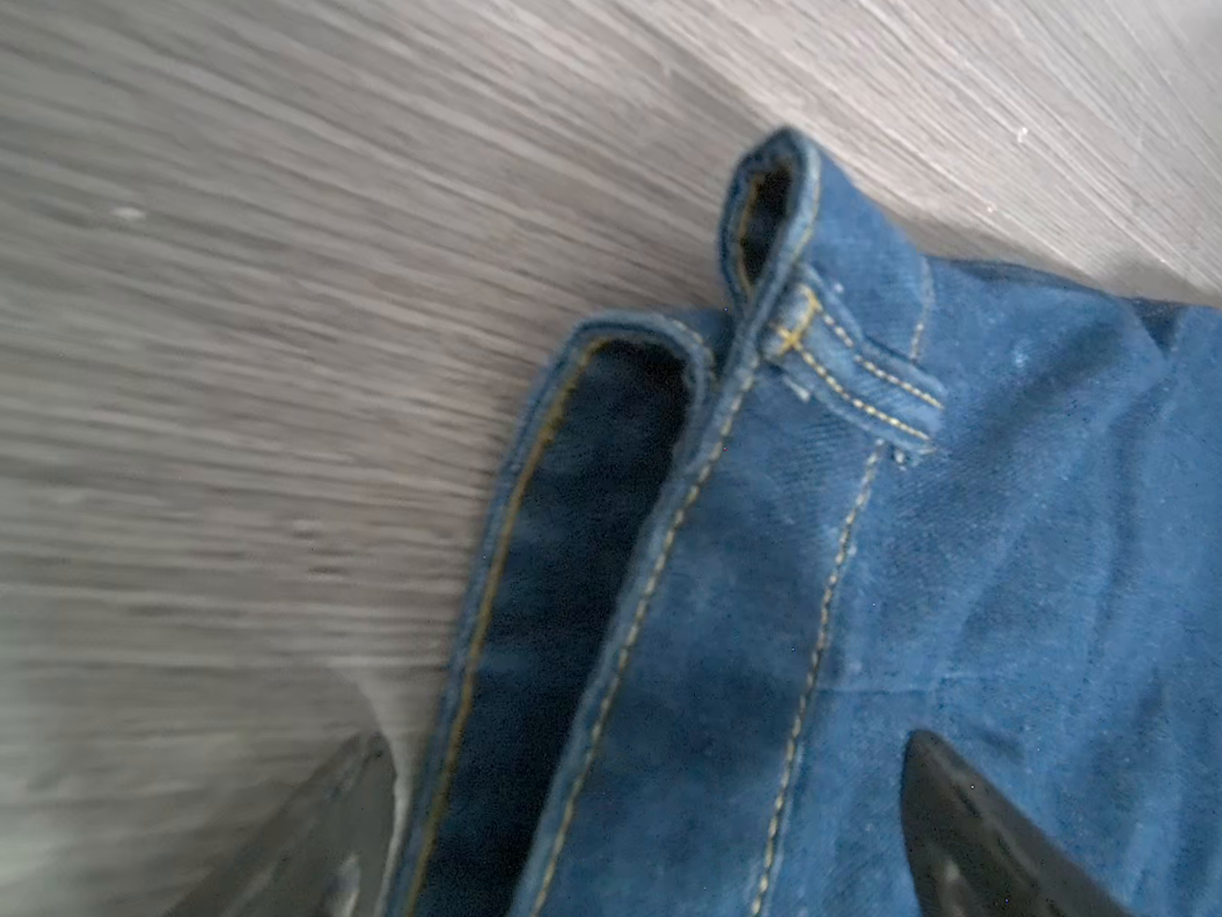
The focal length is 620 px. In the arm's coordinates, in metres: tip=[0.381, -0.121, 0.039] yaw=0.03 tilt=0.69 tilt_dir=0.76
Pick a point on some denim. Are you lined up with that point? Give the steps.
Denim: at (985, 502)
Spot straight below the gripper: (579, 728)
Gap right in the picture ≈ 0.087 m
Gap up in the picture ≈ 0.033 m
Picture right, in the arm's axes = (cos(yaw), sin(yaw)) = (cos(0.03), sin(0.03)) = (1.000, 0.030)
Picture up, in the arm's axes = (-sin(yaw), cos(yaw)) = (-0.030, 1.000)
Move = gap right * picture right + gap up * picture up = 0.087 * (1.000, 0.030) + 0.033 * (-0.030, 1.000) = (0.086, 0.036) m
New position = tip + move = (0.381, -0.121) + (0.086, 0.036) = (0.467, -0.085) m
Length of the move = sqrt(0.086^2 + 0.036^2) = 0.093 m
Lined up (within 0.02 m)? 0.093 >= 0.02, so no
